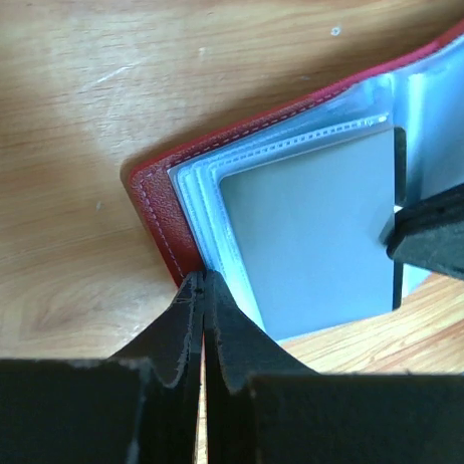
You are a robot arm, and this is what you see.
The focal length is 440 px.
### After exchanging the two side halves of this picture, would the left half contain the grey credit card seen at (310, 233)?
yes

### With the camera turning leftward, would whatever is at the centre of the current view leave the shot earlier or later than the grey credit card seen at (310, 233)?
later

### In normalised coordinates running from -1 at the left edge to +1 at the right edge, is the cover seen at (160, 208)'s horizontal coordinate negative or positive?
negative

